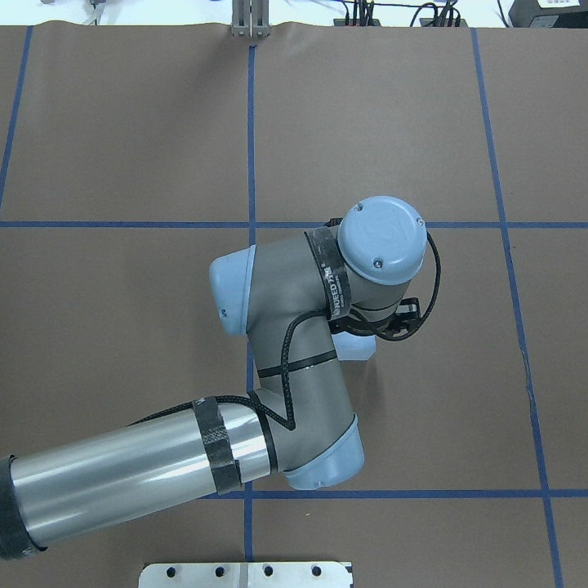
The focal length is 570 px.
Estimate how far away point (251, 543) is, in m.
0.74
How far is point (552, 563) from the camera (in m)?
0.73
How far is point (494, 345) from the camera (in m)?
0.83
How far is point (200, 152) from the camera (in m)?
0.94
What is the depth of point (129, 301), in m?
0.85
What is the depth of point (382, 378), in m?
0.82
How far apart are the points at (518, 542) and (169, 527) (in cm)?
45.3
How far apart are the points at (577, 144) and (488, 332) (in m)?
0.38
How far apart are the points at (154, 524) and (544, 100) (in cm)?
92.5
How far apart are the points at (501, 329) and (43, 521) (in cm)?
67.1
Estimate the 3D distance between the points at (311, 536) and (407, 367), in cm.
26.8
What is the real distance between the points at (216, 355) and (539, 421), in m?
0.46
